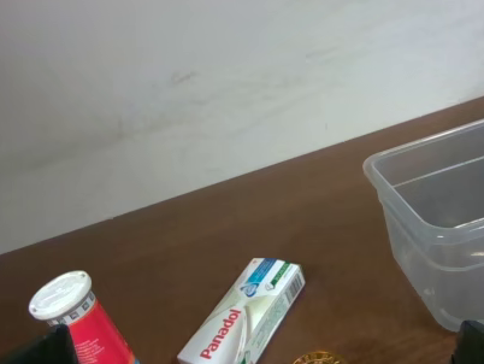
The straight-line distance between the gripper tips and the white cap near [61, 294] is 6.0 in.
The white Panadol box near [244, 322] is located 8.6 in from the end effector's fingertips.
